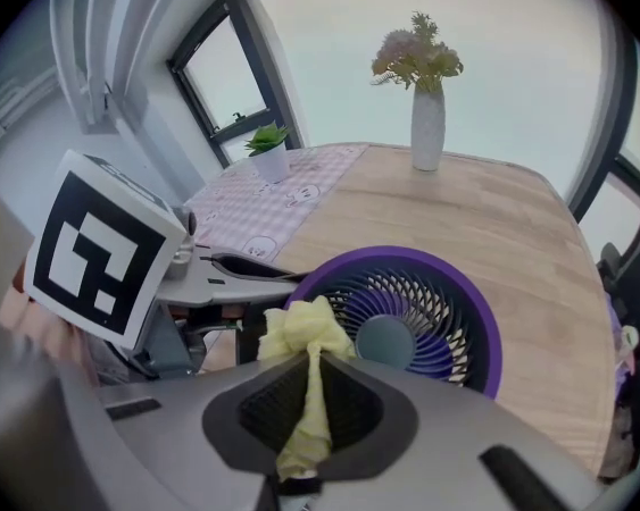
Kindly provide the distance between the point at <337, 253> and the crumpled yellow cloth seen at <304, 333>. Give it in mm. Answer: Approximately 160 millimeters.
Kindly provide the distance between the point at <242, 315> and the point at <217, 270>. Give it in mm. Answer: Approximately 40 millimeters.
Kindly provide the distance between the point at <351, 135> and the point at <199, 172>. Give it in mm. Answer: Approximately 1358 millimeters.
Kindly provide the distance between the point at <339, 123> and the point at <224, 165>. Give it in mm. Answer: Approximately 1225 millimeters.
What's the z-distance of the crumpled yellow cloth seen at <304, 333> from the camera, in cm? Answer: 11.1 centimeters, roughly.
